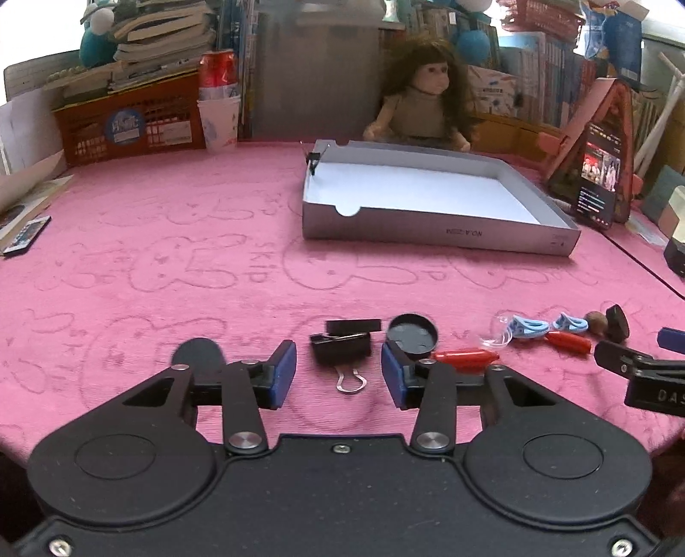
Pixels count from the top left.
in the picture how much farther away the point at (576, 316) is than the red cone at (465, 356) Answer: With the red cone at (465, 356) set to zero depth, the point at (576, 316) sits at 4.6 centimeters.
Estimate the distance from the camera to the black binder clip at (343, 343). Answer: The distance from the camera to the black binder clip at (343, 343) is 17.8 centimeters.
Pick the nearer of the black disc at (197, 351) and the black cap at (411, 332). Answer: From the camera's viewpoint, the closer of the black disc at (197, 351) and the black cap at (411, 332) is the black disc.
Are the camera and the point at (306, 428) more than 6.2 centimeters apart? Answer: Yes
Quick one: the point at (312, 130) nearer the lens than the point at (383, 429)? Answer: No
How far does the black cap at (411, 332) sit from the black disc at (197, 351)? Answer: The Euclidean distance from the black disc at (197, 351) to the black cap at (411, 332) measures 13.4 centimeters.
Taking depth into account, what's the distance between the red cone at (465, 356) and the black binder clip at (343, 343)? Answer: Measured in 3D, the distance from the red cone at (465, 356) to the black binder clip at (343, 343) is 7.5 centimeters.
